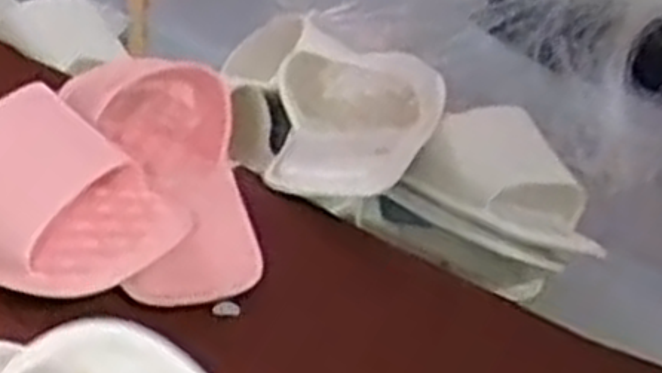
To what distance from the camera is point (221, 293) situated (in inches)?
22.90

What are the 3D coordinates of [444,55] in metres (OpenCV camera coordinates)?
(0.106, -0.122, 1.104)

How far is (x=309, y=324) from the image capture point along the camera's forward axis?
0.587 metres

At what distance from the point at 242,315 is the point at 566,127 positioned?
1.634 feet

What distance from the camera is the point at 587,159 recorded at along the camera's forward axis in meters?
0.964

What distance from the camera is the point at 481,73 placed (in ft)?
3.584

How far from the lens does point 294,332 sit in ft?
1.914

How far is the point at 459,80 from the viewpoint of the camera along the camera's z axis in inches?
42.95

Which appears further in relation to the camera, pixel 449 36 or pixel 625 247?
pixel 449 36

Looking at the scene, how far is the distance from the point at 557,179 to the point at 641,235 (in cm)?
7.8

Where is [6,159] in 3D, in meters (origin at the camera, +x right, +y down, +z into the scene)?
(-0.167, -0.014, 0.589)

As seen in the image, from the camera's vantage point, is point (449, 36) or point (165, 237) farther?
point (449, 36)

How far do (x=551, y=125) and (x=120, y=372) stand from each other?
73.5 centimetres

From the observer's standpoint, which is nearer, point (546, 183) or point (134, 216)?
point (134, 216)

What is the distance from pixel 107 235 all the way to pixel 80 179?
3.2cm

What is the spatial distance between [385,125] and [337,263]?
0.189 metres

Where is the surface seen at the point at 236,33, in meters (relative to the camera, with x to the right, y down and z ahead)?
(-0.106, -0.173, 1.309)

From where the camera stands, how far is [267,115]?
868mm

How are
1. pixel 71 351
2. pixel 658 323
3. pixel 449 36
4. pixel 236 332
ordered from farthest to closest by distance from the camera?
pixel 449 36, pixel 658 323, pixel 236 332, pixel 71 351

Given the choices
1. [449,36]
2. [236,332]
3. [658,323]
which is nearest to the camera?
[236,332]

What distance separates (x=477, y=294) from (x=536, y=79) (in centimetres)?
49.1

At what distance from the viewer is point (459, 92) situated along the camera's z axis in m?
1.092

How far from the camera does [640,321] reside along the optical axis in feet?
2.604
